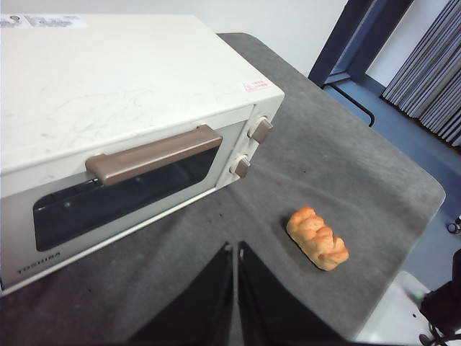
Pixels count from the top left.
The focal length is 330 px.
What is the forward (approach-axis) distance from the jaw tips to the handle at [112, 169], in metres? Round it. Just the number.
0.15
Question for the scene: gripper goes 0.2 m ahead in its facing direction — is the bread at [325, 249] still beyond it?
Yes
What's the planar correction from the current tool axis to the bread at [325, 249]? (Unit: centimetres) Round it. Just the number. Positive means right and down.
[14, 21]
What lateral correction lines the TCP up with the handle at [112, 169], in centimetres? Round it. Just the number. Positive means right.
-10
